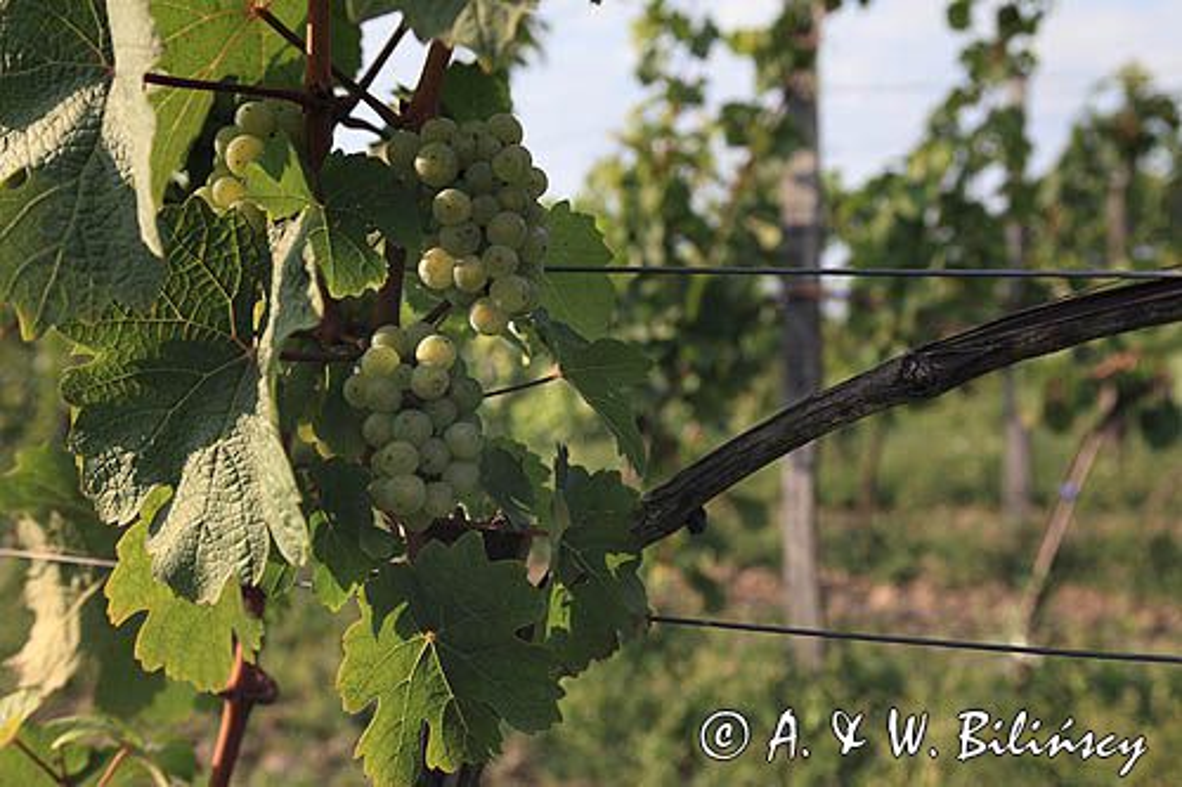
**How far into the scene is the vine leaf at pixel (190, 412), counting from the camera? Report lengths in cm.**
99.4 cm

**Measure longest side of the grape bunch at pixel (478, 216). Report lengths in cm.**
9.8 cm

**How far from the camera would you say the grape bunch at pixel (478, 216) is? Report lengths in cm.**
102.0 cm

